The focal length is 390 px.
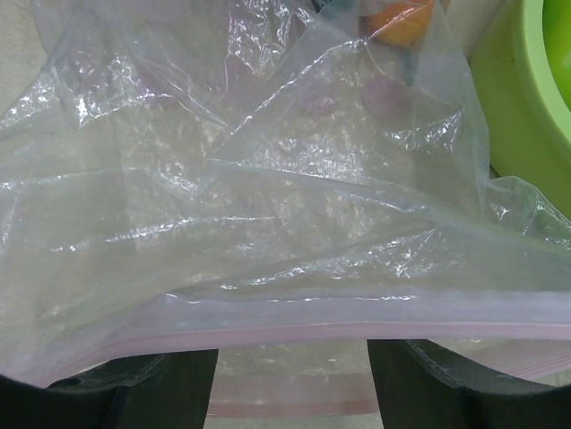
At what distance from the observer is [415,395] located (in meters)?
0.086

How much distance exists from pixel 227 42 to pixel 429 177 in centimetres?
12.9

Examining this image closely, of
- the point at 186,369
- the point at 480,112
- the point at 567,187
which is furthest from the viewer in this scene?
the point at 480,112

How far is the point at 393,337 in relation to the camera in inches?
4.11

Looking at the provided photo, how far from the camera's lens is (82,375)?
80 mm

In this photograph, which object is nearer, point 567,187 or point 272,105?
point 567,187

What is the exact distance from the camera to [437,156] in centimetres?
20.5

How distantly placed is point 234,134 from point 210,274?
0.072 meters

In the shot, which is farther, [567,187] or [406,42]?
[406,42]

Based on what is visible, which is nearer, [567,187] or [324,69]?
[567,187]

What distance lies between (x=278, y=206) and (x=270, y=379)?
0.086m

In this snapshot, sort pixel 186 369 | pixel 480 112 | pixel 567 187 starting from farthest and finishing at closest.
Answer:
pixel 480 112 > pixel 567 187 > pixel 186 369

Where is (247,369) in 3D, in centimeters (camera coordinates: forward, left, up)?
(19.2, 1.9, -7.7)

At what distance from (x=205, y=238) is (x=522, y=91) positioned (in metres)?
0.156

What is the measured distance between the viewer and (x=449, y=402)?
0.067 m

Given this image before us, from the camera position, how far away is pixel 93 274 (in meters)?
0.194

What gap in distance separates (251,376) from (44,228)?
12.3 centimetres

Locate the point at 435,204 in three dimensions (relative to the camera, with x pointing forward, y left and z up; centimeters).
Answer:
(19.2, -7.5, 0.5)

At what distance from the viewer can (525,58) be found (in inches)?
5.62

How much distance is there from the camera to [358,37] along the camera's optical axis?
8.16 inches

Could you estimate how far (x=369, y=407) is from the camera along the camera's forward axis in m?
0.190

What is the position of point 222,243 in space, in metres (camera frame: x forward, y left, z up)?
(0.196, 0.031, -0.015)

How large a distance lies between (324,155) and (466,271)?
0.292 ft
